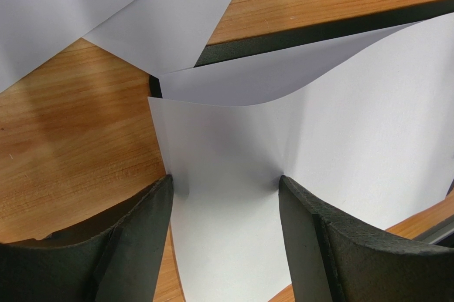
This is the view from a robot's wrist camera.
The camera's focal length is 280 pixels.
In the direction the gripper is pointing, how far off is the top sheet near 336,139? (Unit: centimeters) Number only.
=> 4.9
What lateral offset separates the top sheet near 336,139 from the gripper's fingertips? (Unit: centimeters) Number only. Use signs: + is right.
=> +7.6
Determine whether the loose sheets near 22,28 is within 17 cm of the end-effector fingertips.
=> yes
